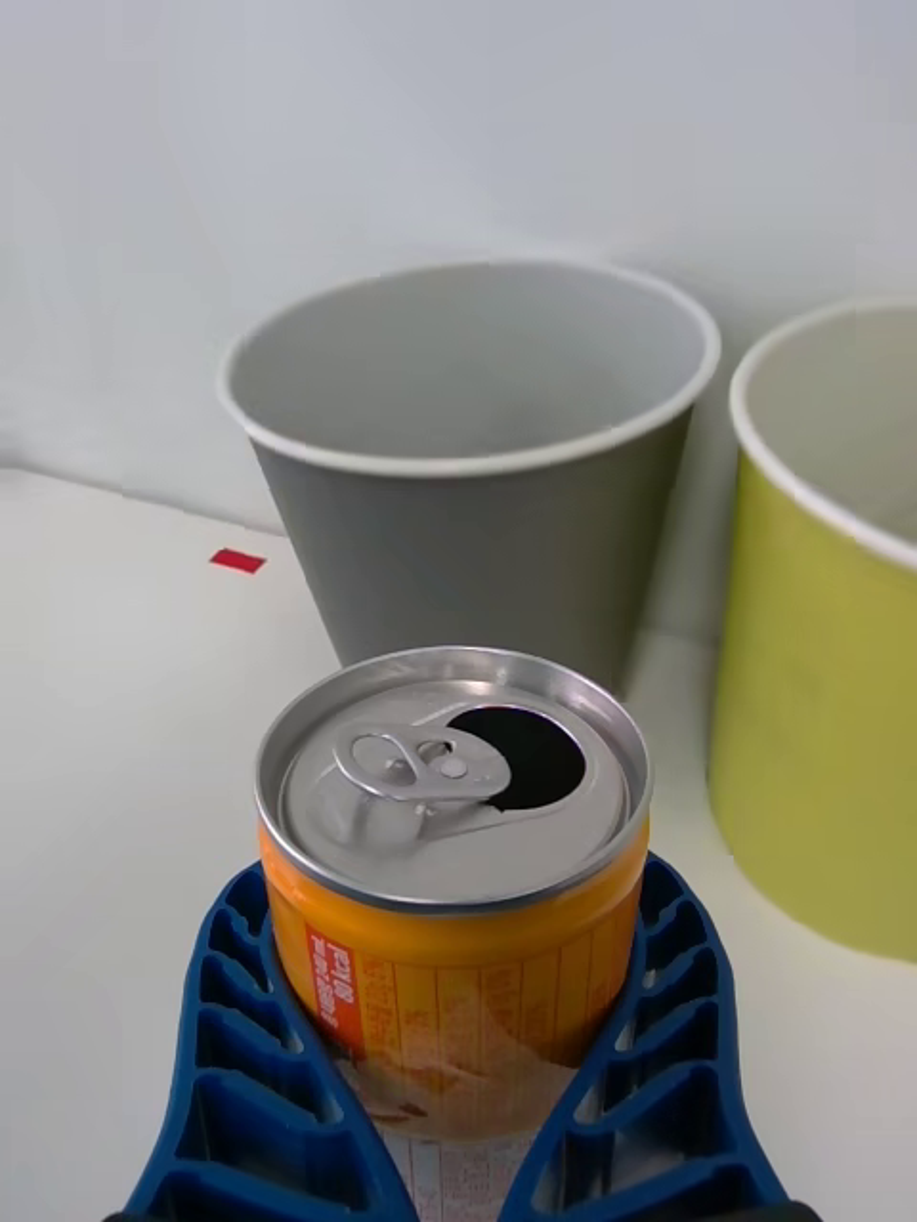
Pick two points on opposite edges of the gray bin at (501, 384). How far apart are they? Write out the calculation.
True size ≈ 16.1 cm
Opposite edges: (254, 446), (673, 482)
Size in pixels = √((673 − 254)² + (482 − 446)²) = 421 px
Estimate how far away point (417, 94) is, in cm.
35.7
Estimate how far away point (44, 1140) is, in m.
0.306
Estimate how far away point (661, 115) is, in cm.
32.1
